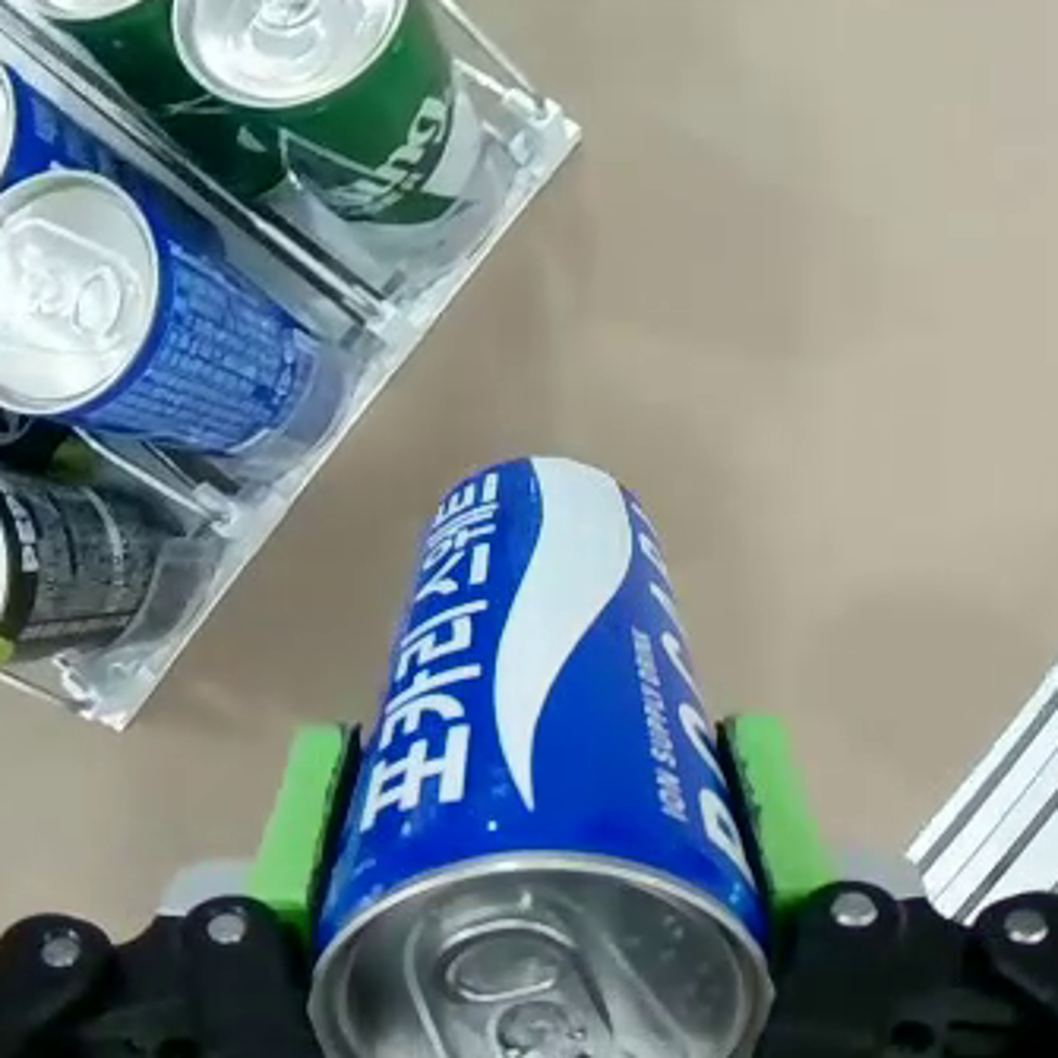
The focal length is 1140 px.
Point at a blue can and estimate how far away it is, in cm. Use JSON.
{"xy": [102, 311], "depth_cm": 22.1}
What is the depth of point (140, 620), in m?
0.31
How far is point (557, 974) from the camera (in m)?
0.10
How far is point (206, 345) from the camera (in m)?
0.25
